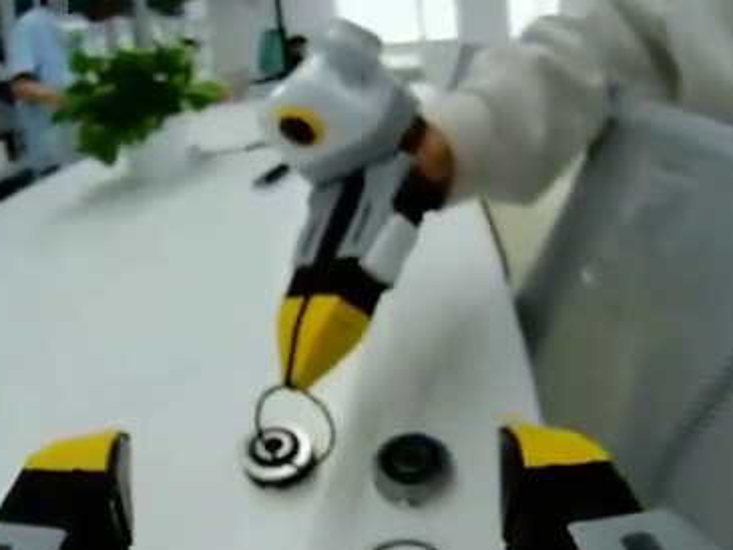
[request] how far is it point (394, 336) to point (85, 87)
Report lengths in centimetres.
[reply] 75.1 centimetres or so.
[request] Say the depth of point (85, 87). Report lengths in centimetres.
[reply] About 63.2 centimetres from the camera.
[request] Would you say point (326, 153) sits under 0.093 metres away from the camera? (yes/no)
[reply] No.
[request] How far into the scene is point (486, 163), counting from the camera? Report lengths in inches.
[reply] Roughly 10.4 inches from the viewpoint.
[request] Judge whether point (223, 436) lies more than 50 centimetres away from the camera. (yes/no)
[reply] No.
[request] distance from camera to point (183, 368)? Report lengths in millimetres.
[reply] 309 millimetres or so.
